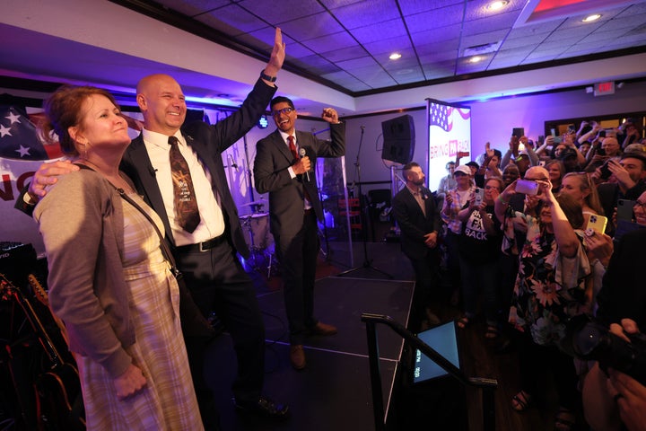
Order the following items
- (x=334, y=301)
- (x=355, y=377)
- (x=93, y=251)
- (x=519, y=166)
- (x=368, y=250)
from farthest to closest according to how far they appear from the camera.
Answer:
(x=368, y=250) → (x=519, y=166) → (x=334, y=301) → (x=355, y=377) → (x=93, y=251)

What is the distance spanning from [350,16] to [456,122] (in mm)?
4116

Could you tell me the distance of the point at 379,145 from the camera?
31.2 feet

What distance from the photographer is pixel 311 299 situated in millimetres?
2660

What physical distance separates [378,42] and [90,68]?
371 centimetres

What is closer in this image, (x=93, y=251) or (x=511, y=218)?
(x=93, y=251)

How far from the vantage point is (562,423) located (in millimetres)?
1842

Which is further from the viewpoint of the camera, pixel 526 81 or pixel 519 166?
pixel 526 81

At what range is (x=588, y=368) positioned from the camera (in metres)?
1.70

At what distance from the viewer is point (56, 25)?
2164mm

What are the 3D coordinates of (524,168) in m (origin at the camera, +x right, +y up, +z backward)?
(2.99, 0.70, -4.53)

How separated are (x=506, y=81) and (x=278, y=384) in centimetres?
802

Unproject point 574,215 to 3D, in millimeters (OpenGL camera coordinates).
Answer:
(1527, -3, -1852)

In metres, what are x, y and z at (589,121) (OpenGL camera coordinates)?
(6.54, 2.30, -7.50)

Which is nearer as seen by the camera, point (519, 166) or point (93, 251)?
point (93, 251)

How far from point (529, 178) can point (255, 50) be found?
3908 millimetres

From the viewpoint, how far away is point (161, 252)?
120cm

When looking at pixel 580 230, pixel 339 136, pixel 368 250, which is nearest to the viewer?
pixel 580 230

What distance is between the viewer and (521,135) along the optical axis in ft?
19.7

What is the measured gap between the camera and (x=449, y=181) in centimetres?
574

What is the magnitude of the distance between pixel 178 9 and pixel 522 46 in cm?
557

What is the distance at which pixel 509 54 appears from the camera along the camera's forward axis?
231 inches

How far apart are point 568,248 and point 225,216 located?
193 centimetres
